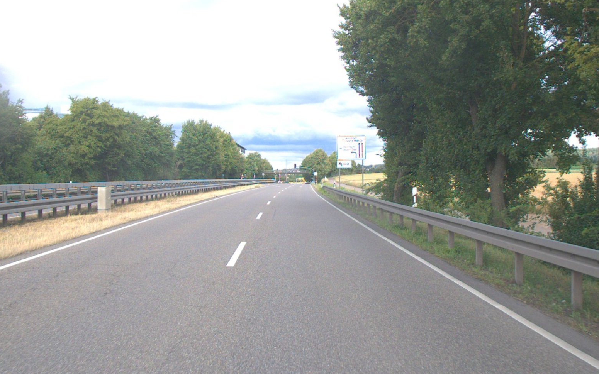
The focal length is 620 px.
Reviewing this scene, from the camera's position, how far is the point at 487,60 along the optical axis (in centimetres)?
1779

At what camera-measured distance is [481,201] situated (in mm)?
18517

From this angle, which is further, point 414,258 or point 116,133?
point 116,133

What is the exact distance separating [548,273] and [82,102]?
61.1 metres

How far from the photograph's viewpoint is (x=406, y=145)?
33.3m

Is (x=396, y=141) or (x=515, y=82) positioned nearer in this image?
(x=515, y=82)

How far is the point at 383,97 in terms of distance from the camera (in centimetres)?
3014

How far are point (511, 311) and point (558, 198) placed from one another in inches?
259

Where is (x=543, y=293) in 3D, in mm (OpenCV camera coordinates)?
(3570, 1477, 9161)

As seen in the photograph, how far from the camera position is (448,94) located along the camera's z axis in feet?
66.2

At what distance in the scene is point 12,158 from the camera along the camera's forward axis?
153 ft

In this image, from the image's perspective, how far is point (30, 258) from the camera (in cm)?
1116

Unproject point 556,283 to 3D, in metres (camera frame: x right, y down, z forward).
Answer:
(4.13, 1.48, 10.09)

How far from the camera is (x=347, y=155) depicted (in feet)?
178

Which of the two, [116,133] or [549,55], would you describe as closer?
[549,55]

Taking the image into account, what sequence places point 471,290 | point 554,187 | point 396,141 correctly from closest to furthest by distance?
point 471,290 → point 554,187 → point 396,141

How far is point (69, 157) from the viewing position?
5837 cm

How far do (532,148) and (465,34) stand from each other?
3336mm

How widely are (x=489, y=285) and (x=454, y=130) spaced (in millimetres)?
11769

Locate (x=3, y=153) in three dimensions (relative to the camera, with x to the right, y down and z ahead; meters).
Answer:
(-22.01, -2.42, 46.12)

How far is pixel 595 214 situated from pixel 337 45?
22.9m

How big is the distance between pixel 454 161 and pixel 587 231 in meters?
9.11

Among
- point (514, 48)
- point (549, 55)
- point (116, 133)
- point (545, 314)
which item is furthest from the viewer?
point (116, 133)
